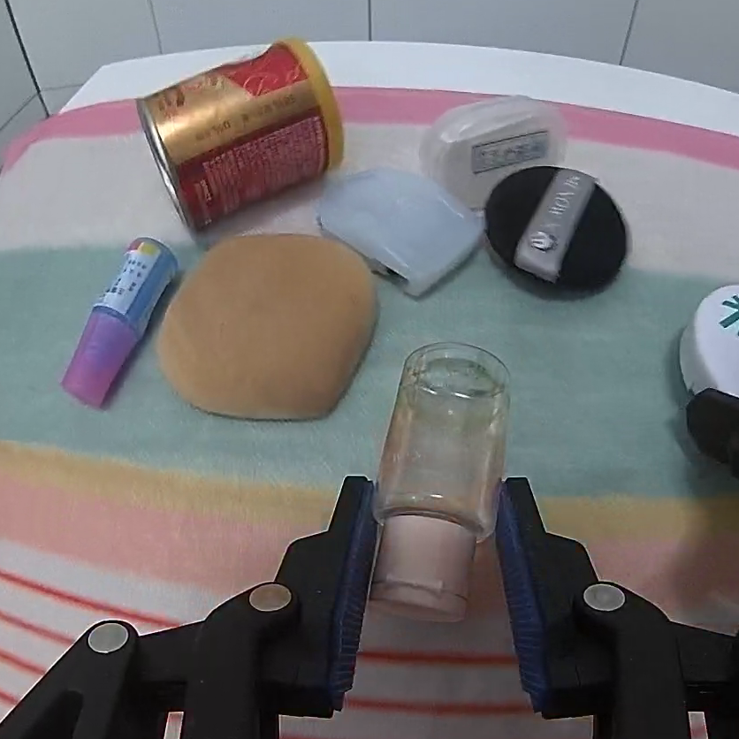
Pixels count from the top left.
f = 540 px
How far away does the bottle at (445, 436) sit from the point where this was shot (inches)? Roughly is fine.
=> Depth: 4 inches.
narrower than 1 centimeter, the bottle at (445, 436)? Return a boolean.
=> false
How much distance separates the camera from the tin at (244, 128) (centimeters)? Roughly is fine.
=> It's roughly 15 centimeters from the lens.
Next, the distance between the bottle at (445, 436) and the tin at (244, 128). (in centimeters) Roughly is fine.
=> They're about 11 centimeters apart.
